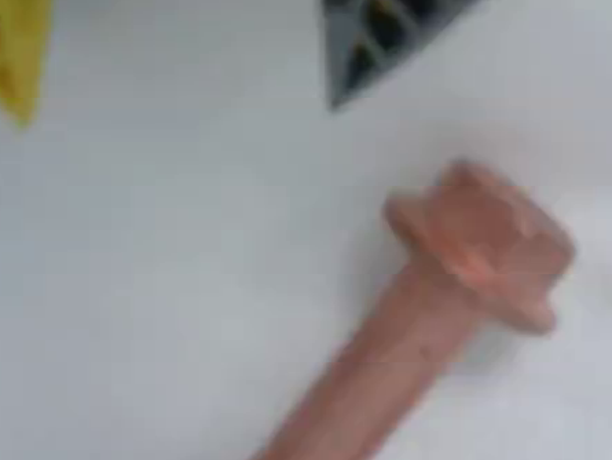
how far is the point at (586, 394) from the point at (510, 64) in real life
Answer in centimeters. About 9.0cm
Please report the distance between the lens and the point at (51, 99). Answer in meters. About 0.174m
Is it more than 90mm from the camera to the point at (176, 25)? Yes
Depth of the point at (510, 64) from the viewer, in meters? About 0.174m
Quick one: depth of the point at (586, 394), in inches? About 6.1in
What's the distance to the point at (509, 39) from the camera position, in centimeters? About 17.6cm
